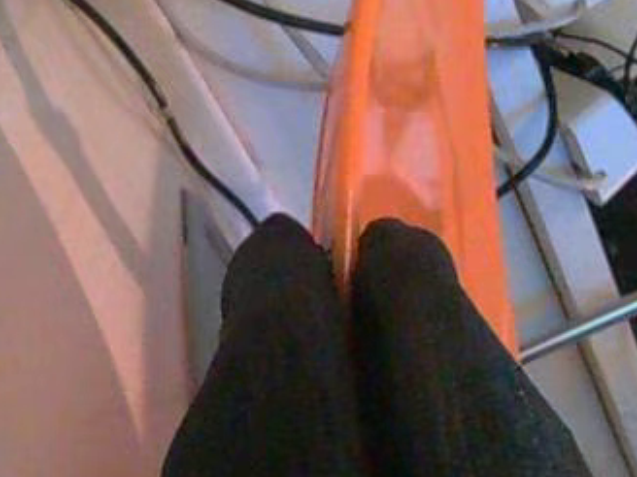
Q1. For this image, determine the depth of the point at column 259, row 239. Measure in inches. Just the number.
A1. 3.5

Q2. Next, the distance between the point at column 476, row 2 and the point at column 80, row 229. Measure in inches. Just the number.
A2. 6.3

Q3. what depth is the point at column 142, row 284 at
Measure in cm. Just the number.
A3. 32.2

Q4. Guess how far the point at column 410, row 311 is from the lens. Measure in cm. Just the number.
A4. 7.5

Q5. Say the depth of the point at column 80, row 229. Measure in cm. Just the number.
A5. 28.5

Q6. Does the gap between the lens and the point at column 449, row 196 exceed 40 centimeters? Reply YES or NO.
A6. NO

